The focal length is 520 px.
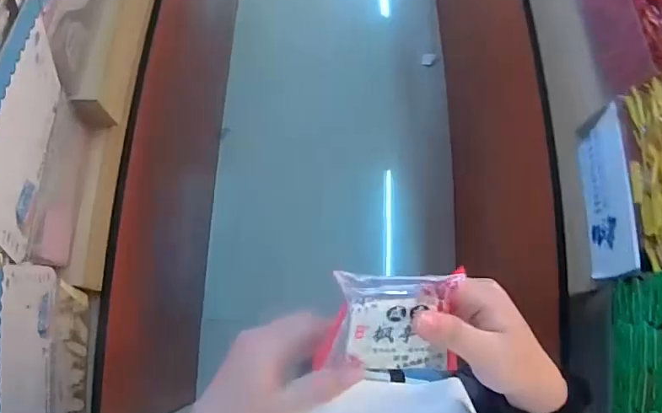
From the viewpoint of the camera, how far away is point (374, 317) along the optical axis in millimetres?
296

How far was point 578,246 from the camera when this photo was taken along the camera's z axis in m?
0.77

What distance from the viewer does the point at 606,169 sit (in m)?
0.68

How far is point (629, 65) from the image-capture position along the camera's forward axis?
23.43 inches

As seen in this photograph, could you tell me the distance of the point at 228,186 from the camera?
161.4 centimetres

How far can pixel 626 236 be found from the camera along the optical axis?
62.0 cm

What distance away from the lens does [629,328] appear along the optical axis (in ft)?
2.02

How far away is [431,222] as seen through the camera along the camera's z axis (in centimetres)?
170.4

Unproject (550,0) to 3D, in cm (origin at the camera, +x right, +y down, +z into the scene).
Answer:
(41.2, -35.8, 83.6)

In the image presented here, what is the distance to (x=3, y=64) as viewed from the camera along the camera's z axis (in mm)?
427
